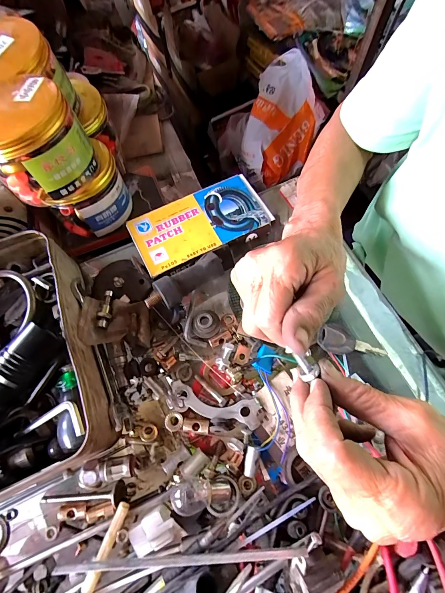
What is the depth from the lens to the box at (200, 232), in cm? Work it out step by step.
Opposite edges: (138, 251), (259, 196)
Real size parallel to the image plane ≈ 14.3 cm
Apparent size = sqrt((259 - 138)^2 + (251 - 196)^2) = 133 px
Focal length ≈ 290 px
Depth = focal length * real size / apparent size = 290 * 14.3 / 133 = 31.2 cm
